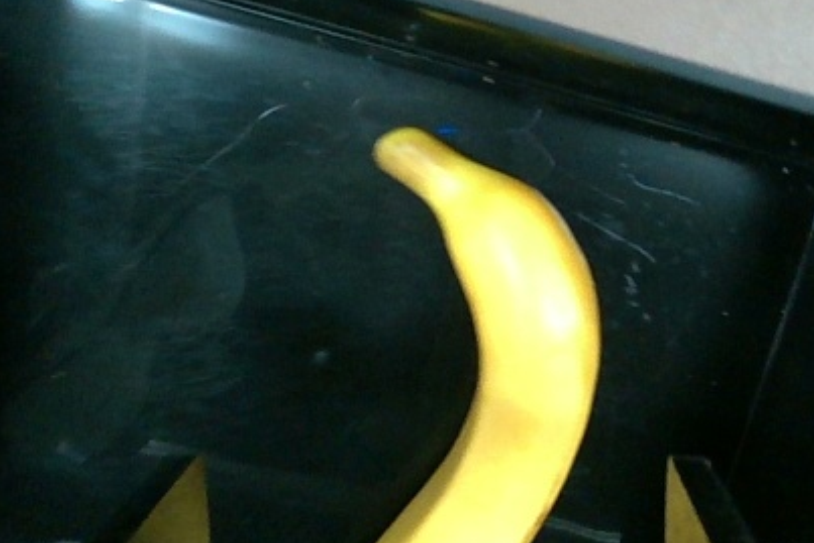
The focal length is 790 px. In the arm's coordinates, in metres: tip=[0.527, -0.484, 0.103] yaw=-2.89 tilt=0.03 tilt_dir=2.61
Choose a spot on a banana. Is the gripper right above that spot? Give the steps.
Banana: pixel (491, 463)
Going straight down, the gripper lands at: (448, 352)
Offset right in the image ≈ 0.013 m
Offset up in the image ≈ -0.022 m
Image right, in the arm's axes = (cos(yaw), sin(yaw)) = (cos(-2.89), sin(-2.89)) = (-0.969, -0.249)
Image up, in the arm's axes = (-sin(yaw), cos(yaw)) = (0.249, -0.969)
Move = offset right × image right + offset up × image up = 0.013 × (-0.969, -0.249) + (-0.022) × (0.249, -0.969) = (-0.018, 0.018) m
Target = tip + move = (0.527, -0.484) + (-0.018, 0.018) = (0.509, -0.466) m
Length of the move = √((-0.018)² + 0.018²) = 0.025 m
Lined up (within 0.02 m)? 0.025 ≥ 0.02, so no
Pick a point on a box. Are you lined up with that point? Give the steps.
Box: pixel (138, 241)
Going straight down, the gripper lands at: (448, 352)
Offset right in the image ≈ -0.104 m
Offset up in the image ≈ 0.041 m
Image right, in the arm's axes = (cos(yaw), sin(yaw)) = (cos(-2.89), sin(-2.89)) = (-0.969, -0.249)
Image up, in the arm's axes = (-sin(yaw), cos(yaw)) = (0.249, -0.969)
Move = offset right × image right + offset up × image up = -0.104 × (-0.969, -0.249) + 0.041 × (0.249, -0.969) = (0.111, -0.014) m
Target = tip + move = (0.527, -0.484) + (0.111, -0.014) = (0.638, -0.498) m
Length of the move = √(0.111² + (-0.014)²) = 0.112 m
Lined up (within 0.02 m)? 0.112 ≥ 0.02, so no
